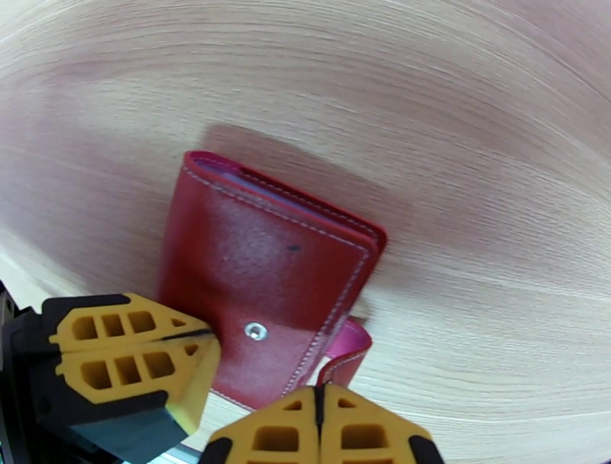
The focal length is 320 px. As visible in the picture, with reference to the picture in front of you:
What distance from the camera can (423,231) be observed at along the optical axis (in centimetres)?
11.2

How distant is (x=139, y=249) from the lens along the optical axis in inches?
5.13

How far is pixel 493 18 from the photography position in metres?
0.08

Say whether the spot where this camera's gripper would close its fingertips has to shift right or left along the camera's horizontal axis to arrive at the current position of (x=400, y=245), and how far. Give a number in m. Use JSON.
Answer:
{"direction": "right", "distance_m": 0.028}

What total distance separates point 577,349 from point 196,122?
0.708 feet

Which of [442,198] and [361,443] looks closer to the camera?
[361,443]

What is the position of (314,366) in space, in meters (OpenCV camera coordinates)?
(-0.001, 0.050, 0.121)

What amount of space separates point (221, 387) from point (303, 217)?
91 millimetres

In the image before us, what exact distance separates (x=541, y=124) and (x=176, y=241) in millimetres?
144

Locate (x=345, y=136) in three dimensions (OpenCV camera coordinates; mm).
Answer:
(9, -35, 104)

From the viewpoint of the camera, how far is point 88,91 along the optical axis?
0.349 feet

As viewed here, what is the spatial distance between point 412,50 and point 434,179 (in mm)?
46

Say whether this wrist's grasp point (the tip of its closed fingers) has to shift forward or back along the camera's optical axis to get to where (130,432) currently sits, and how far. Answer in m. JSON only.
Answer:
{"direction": "back", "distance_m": 0.017}

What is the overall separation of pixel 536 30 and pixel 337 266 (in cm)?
12.1

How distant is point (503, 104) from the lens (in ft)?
0.30

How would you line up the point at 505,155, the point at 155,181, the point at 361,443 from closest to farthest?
1. the point at 361,443
2. the point at 505,155
3. the point at 155,181

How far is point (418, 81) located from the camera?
94 millimetres

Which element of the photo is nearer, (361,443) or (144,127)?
(361,443)

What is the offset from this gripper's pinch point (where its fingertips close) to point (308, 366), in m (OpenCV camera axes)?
(-0.006, 0.001, 0.030)

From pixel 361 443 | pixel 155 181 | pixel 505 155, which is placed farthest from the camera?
pixel 155 181

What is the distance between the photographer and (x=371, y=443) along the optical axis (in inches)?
2.77

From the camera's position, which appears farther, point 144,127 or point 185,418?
point 144,127

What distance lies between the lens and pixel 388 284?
121 millimetres

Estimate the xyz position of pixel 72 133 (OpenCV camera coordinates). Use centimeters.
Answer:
(-12.1, -5.2, 11.4)

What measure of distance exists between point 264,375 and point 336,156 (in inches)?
3.57

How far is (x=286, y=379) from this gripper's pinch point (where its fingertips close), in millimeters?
38

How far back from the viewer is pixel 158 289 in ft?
0.40
